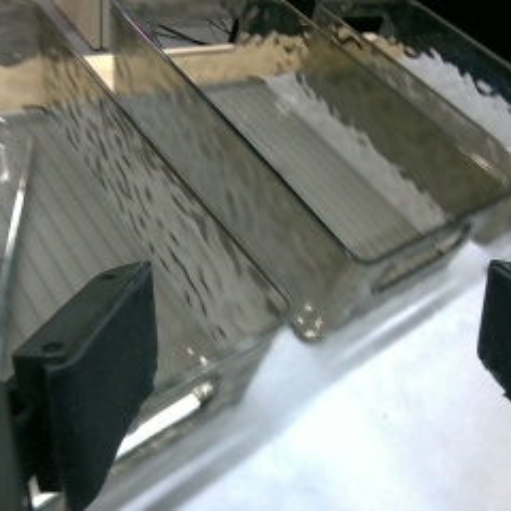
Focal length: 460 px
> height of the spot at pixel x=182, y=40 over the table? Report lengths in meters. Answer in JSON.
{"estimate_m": 0.034}
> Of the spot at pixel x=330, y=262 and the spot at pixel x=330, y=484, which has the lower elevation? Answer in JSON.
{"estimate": "spot at pixel x=330, y=484"}
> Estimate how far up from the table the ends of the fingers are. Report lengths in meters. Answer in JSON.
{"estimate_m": 0.137}
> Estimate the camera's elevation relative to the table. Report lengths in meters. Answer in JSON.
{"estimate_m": 0.222}
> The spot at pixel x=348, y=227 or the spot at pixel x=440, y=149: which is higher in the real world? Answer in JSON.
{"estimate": "spot at pixel x=440, y=149"}
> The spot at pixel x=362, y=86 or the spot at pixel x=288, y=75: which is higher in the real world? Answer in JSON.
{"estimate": "spot at pixel x=362, y=86"}
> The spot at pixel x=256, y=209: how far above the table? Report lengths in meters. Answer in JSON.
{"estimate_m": 0.045}
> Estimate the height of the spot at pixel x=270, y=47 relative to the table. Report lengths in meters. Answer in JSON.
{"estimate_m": 0.031}
